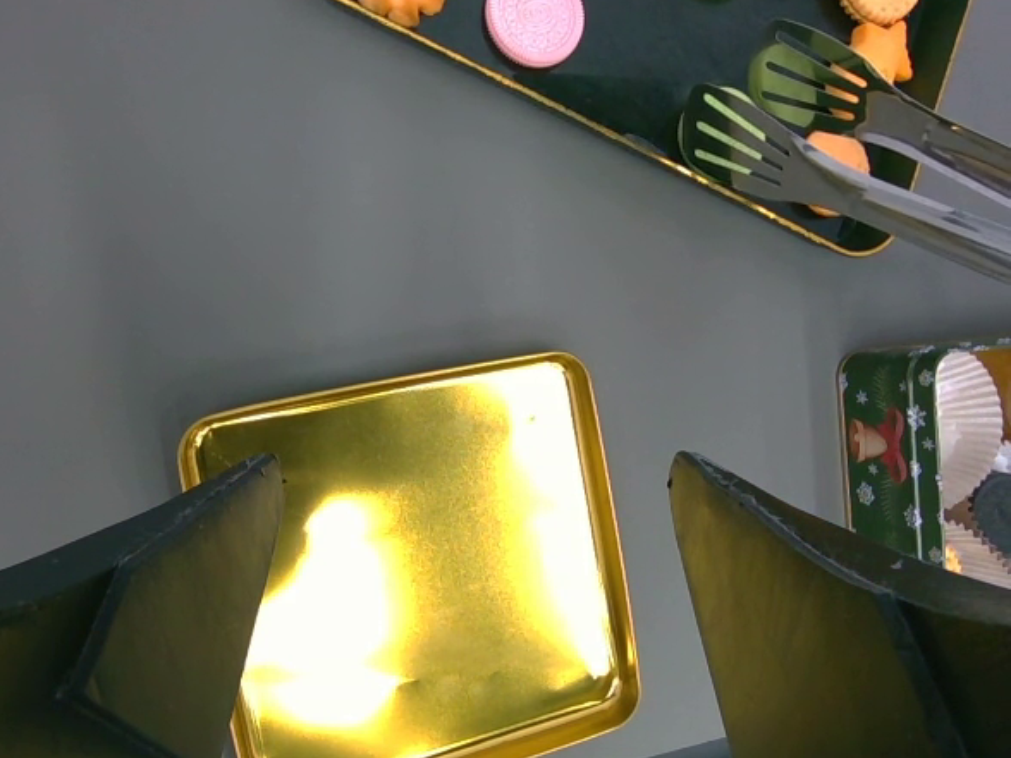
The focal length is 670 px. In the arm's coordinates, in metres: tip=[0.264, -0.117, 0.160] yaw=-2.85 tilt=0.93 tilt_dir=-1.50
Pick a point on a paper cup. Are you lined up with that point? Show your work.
Paper cup: pixel (970, 416)
Going straight down, the gripper lands at: (387, 440)
Gap right in the picture ≈ 0.292 m
Gap up in the picture ≈ 0.007 m
Picture right, in the arm's axes = (cos(yaw), sin(yaw)) = (cos(-2.85), sin(-2.85)) = (-0.958, -0.287)
Picture up, in the arm's axes = (-sin(yaw), cos(yaw)) = (0.287, -0.958)
Move = gap right × picture right + gap up × picture up = 0.292 × (-0.958, -0.287) + 0.007 × (0.287, -0.958) = (-0.278, -0.091) m
Goal = tip + move = (0.264, -0.117) + (-0.278, -0.091) = (-0.014, -0.208) m
Distance to move = √((-0.278)² + (-0.091)²) = 0.293 m
Lined up (within 0.02 m)? 0.293 ≥ 0.02, so no
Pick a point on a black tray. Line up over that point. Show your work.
Black tray: pixel (661, 38)
Going straight down, the gripper lands at: (387, 440)
Gap right in the picture ≈ 0.128 m
Gap up in the picture ≈ 0.187 m
Picture right, in the arm's axes = (cos(yaw), sin(yaw)) = (cos(-2.85), sin(-2.85)) = (-0.958, -0.287)
Picture up, in the arm's axes = (-sin(yaw), cos(yaw)) = (0.287, -0.958)
Move = gap right × picture right + gap up × picture up = 0.128 × (-0.958, -0.287) + 0.187 × (0.287, -0.958) = (-0.069, -0.216) m
Goal = tip + move = (0.264, -0.117) + (-0.069, -0.216) = (0.195, -0.333) m
Distance to move = √((-0.069)² + (-0.216)²) = 0.227 m
Lined up to begin with (within 0.02 m)? 0.227 ≥ 0.02, so no
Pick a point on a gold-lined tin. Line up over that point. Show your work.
Gold-lined tin: pixel (444, 631)
Going straight down, the gripper lands at: (387, 440)
Gap right in the picture ≈ 0.026 m
Gap up in the picture ≈ -0.085 m
Picture right, in the arm's axes = (cos(yaw), sin(yaw)) = (cos(-2.85), sin(-2.85)) = (-0.958, -0.287)
Picture up, in the arm's axes = (-sin(yaw), cos(yaw)) = (0.287, -0.958)
Move = gap right × picture right + gap up × picture up = 0.026 × (-0.958, -0.287) + (-0.085) × (0.287, -0.958) = (-0.049, 0.074) m
Goal = tip + move = (0.264, -0.117) + (-0.049, 0.074) = (0.215, -0.043) m
Distance to move = √((-0.049)² + 0.074²) = 0.089 m
Lined up to begin with (within 0.02 m)? 0.089 ≥ 0.02, so no
